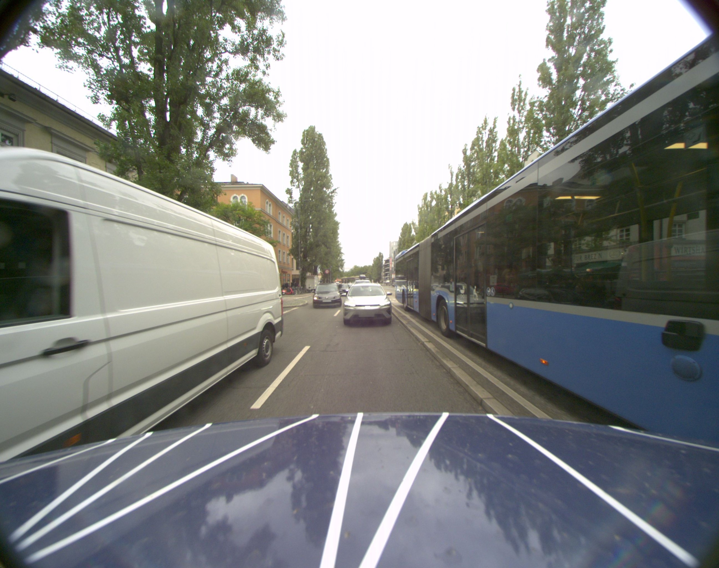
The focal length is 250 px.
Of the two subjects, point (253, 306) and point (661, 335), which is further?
point (253, 306)

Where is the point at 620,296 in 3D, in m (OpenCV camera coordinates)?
(4.35, 0.16, 4.24)

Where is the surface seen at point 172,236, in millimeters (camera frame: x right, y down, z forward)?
(-2020, -541, 2703)

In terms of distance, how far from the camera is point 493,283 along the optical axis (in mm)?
4105

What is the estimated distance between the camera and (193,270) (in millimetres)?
2962

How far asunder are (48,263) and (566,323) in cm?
408

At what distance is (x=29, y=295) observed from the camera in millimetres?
1754

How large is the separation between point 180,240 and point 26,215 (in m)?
1.30

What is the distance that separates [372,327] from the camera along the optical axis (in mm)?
9138

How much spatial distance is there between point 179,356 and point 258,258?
266 centimetres

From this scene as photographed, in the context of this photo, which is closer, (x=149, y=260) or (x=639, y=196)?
(x=149, y=260)

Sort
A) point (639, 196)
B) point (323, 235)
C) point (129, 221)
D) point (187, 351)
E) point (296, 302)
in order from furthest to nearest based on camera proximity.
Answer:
point (323, 235)
point (296, 302)
point (639, 196)
point (187, 351)
point (129, 221)

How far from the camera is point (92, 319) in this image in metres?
1.82

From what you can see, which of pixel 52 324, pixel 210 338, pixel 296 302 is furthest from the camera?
pixel 296 302

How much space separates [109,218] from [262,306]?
9.45 ft

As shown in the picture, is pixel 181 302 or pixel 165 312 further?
pixel 181 302

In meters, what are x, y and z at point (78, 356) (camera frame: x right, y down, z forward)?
(-1.89, 0.47, 1.69)

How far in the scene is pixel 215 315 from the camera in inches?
128

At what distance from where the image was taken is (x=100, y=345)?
6.04 feet

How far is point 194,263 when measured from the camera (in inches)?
117

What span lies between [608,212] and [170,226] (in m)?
4.78

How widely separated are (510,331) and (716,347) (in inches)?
77.1

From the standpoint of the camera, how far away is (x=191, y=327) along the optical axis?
2789 millimetres
